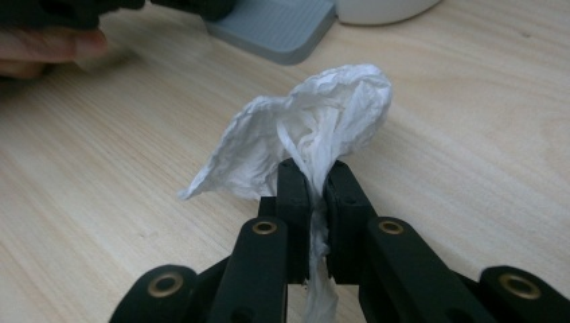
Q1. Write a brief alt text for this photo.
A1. Black gripper pinching a crumpled white tissue

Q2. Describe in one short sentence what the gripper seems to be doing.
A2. The gripper seems to be picking up or holding a crumpled tissue above a table.

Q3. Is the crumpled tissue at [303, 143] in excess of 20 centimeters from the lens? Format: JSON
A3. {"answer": false}

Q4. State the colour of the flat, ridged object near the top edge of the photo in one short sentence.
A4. It is blue-grey.

